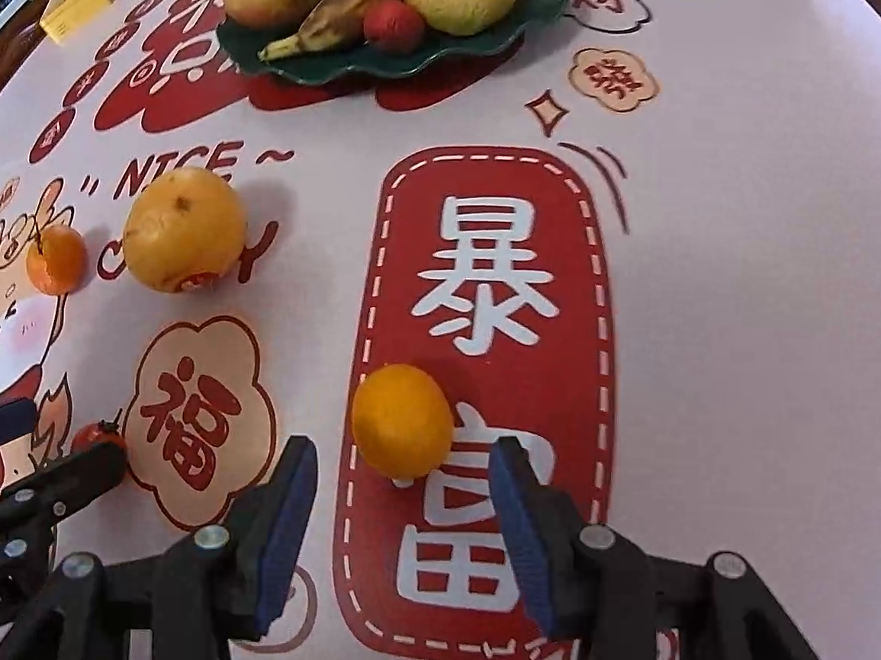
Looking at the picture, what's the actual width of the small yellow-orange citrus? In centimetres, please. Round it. 3 centimeters
